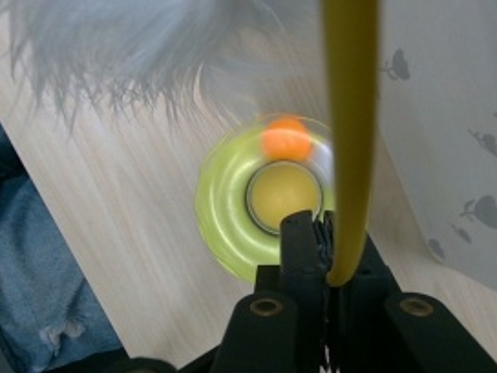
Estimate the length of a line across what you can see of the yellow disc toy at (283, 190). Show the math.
True size ≈ 3.2 cm
Opposite edges: (251, 213), (311, 172)
Apparent size = √((311 - 251)² + (213 - 172)²) = 73 px
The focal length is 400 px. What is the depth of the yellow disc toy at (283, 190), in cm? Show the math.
Distance = focal length · true size / apparent size = 400 · 3.2 / 73 = 17.5 cm
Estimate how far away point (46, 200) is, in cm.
30.8
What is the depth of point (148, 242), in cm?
31.6
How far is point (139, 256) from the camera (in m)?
0.317
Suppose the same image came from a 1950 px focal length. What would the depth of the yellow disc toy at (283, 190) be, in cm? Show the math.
Distance = focal length · true size / apparent size = 1950 · 3.2 / 73 = 85.5 cm
